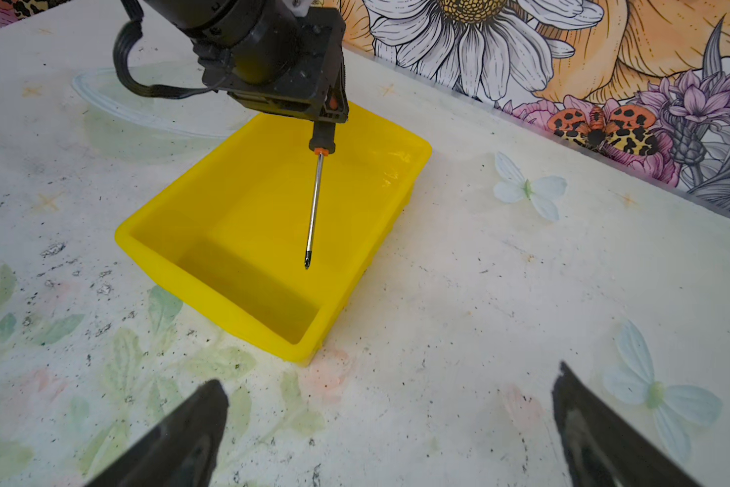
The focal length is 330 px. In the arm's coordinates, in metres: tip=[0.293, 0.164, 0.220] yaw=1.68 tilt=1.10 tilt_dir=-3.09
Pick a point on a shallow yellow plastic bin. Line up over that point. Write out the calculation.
Shallow yellow plastic bin: at (216, 238)
Going straight down, the gripper lands at: (354, 438)
Offset right in the picture: about -0.152 m
Offset up in the picture: about 0.162 m
Picture right, in the arm's axes = (cos(yaw), sin(yaw)) = (cos(1.68), sin(1.68)) = (-0.109, 0.994)
Picture up, in the arm's axes = (-sin(yaw), cos(yaw)) = (-0.994, -0.109)
Move = offset right * picture right + offset up * picture up = -0.152 * (-0.109, 0.994) + 0.162 * (-0.994, -0.109) = (-0.144, -0.169) m
New position = tip + move = (0.293, 0.164) + (-0.144, -0.169) = (0.149, -0.005) m
Length of the move = sqrt((-0.144)^2 + (-0.169)^2) = 0.222 m
Lined up to begin with (within 0.02 m)? 0.222 >= 0.02, so no
